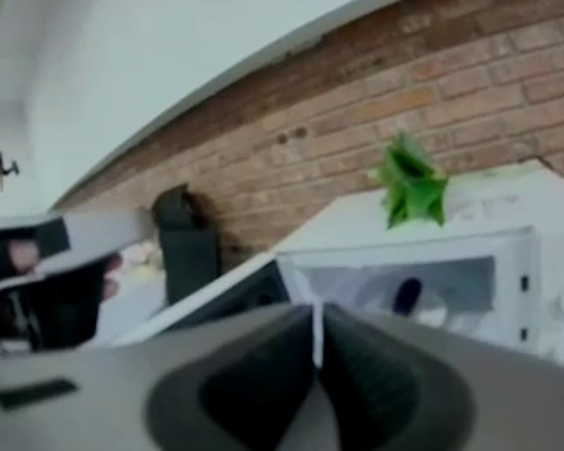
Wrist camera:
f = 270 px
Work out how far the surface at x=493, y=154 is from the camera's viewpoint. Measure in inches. 18.5 inches
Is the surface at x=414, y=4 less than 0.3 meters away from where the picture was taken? No
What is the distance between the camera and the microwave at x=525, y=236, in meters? 0.213 meters
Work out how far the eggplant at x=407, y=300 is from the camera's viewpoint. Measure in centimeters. 44.5 centimeters
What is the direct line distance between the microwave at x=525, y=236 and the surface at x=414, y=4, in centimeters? 56.4 centimeters
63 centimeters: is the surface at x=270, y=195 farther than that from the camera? Yes
